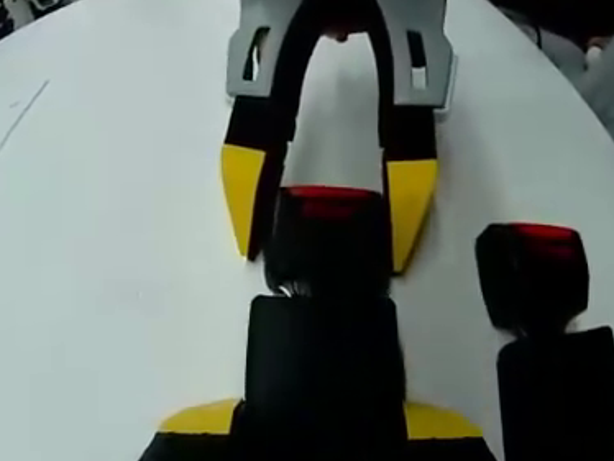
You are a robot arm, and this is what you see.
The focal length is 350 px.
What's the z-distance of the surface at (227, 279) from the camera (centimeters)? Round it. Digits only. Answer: 15
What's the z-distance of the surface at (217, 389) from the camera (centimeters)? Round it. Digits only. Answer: 12
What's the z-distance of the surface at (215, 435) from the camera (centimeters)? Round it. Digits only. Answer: 8
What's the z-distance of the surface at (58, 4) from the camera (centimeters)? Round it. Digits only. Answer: 264
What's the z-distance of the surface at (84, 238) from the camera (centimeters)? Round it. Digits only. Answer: 16
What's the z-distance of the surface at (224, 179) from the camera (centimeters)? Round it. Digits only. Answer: 15
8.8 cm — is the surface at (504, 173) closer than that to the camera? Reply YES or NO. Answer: NO
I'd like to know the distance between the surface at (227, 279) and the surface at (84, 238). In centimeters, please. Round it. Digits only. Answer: 9
